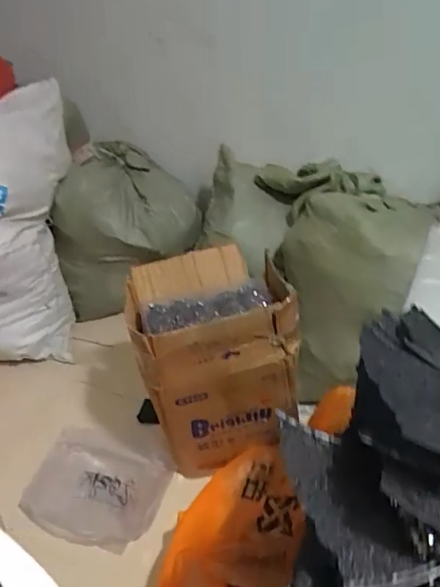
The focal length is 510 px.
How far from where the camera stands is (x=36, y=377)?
1.585m

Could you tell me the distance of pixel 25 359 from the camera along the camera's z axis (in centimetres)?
154.1

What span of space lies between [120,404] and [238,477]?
0.507 m

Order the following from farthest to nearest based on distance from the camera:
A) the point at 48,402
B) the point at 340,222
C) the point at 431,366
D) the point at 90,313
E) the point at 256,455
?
the point at 90,313 > the point at 48,402 > the point at 340,222 > the point at 256,455 > the point at 431,366

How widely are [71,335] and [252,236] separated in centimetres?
71.0

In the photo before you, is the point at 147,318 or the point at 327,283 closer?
the point at 147,318

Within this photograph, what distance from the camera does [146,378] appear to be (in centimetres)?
103.3

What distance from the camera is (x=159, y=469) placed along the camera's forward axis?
3.969ft

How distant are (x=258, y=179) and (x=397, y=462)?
133.0 centimetres

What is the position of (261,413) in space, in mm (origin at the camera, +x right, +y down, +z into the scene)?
(90, 264, 1104)

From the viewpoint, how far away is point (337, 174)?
1.456m

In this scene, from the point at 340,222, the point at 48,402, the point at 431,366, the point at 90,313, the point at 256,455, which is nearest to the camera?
the point at 431,366

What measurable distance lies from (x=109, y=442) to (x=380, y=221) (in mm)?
866

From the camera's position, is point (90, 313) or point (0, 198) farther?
point (90, 313)

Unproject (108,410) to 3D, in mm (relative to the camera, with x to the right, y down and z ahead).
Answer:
(-319, 337, 1461)

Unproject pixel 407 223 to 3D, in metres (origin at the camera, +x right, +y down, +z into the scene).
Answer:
(0.444, -0.166, 1.200)

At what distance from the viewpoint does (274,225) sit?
1.507m

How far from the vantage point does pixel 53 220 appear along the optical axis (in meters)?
1.564

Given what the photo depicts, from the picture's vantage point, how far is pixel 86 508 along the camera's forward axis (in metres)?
1.103

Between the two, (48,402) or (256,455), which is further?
(48,402)

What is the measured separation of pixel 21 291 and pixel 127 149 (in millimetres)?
566

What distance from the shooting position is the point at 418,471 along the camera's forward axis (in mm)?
266

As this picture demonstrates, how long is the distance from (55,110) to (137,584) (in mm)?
1290
